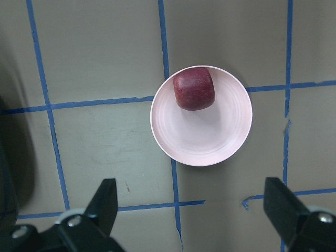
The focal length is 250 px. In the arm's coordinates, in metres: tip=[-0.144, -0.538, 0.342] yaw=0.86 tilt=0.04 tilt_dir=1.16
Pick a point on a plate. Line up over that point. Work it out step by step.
Plate: at (204, 142)
Going straight down, the gripper lands at: (174, 112)
Gap right in the picture ≈ 0.060 m
Gap up in the picture ≈ -0.063 m
Picture right, in the arm's axes = (cos(yaw), sin(yaw)) = (cos(0.86), sin(0.86)) = (0.652, 0.758)
Picture up, in the arm's axes = (-sin(yaw), cos(yaw)) = (-0.758, 0.652)
Move = gap right × picture right + gap up × picture up = 0.060 × (0.652, 0.758) + (-0.063) × (-0.758, 0.652) = (0.087, 0.004) m
Goal = tip + move = (-0.144, -0.538) + (0.087, 0.004) = (-0.057, -0.534) m
Distance to move = √(0.087² + 0.004²) = 0.087 m
Lined up before moving (within 0.02 m)? 0.087 ≥ 0.02, so no
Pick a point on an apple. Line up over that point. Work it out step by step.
Apple: at (194, 88)
Going straight down, the gripper lands at: (174, 112)
Gap right in the picture ≈ 0.031 m
Gap up in the picture ≈ 0.049 m
Picture right, in the arm's axes = (cos(yaw), sin(yaw)) = (cos(0.86), sin(0.86)) = (0.652, 0.758)
Picture up, in the arm's axes = (-sin(yaw), cos(yaw)) = (-0.758, 0.652)
Move = gap right × picture right + gap up × picture up = 0.031 × (0.652, 0.758) + 0.049 × (-0.758, 0.652) = (-0.017, 0.055) m
Goal = tip + move = (-0.144, -0.538) + (-0.017, 0.055) = (-0.161, -0.483) m
Distance to move = √((-0.017)² + 0.055²) = 0.058 m
Lined up before moving (within 0.02 m)? 0.058 ≥ 0.02, so no
